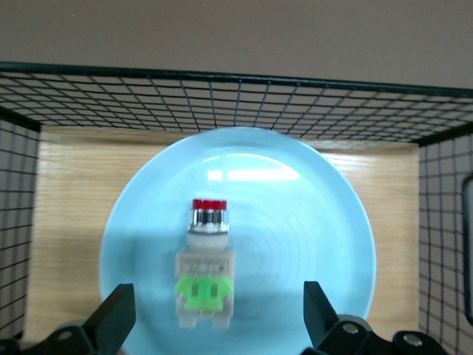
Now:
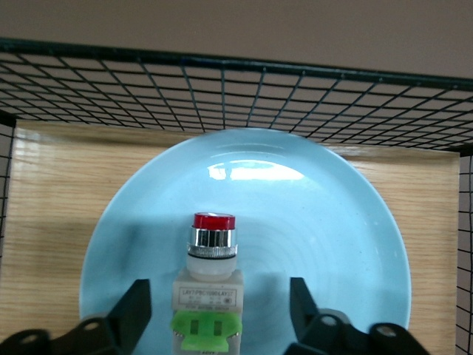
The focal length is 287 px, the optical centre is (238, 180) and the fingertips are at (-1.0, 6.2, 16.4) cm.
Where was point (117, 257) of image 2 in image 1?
[129, 237]
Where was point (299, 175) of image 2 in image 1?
[282, 166]
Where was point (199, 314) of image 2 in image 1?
[198, 279]
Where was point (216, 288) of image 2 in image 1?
[212, 258]
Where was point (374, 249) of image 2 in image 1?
[346, 228]
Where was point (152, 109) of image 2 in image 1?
[156, 113]
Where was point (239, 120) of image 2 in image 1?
[227, 120]
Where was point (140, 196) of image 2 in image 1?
[146, 187]
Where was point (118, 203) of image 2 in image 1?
[128, 193]
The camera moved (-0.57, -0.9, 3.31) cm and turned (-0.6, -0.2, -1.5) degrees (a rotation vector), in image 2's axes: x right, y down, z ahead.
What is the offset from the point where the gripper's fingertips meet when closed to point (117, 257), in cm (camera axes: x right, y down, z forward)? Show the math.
Match in image 1: (129, 237)
Lens distortion: small
Without the rotation = (129, 237) rotated by (0.6, 0.2, 1.5) degrees = (129, 231)
Shift in y = 231 - 257 = -26 px
Pixels from centre = 231 - 180 = 51 px
Depth = (focal length * move down - pixels from centre * move ahead) / shift = (287 * (-0.9) - 51 * 3.31) / (-26) = (-258.3 - 168.81) / (-26) = -427.11 / (-26) = 16.4 cm
Right of the camera = (x - centre x) * depth / focal length = (117 - 238) * 16.4 / 287 = -6.9 cm
Down from the camera = (y - centre y) * depth / focal length = (257 - 180) * 16.4 / 287 = 4.4 cm
Offset = (right, down, depth) - fingertips = (-6.9, 4.4, 16.4) - (-1.0, 6.2, 16.4) = (-5.9, -1.8, 0.0) cm
Between the fingers? no
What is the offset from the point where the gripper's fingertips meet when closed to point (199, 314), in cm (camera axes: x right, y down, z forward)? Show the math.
Match in image 1: (198, 279)
Lens distortion: small
Without the rotation = (198, 279) rotated by (0.6, 0.2, 1.5) degrees = (197, 275)
Shift in y = 275 - 314 = -39 px
Pixels from centre = 275 - 180 = 95 px
Depth = (focal length * move down - pixels from centre * move ahead) / shift = (287 * (-0.9) - 95 * 3.31) / (-39) = (-258.3 - 314.45) / (-39) = -572.75 / (-39) = 14.7 cm
Right of the camera = (x - centre x) * depth / focal length = (199 - 238) * 14.7 / 287 = -2.0 cm
Down from the camera = (y - centre y) * depth / focal length = (314 - 180) * 14.7 / 287 = 6.9 cm
Offset = (right, down, depth) - fingertips = (-2.0, 6.9, 14.7) - (-1.0, 6.2, 16.4) = (-1.0, 0.7, -1.7) cm
Between the fingers? yes
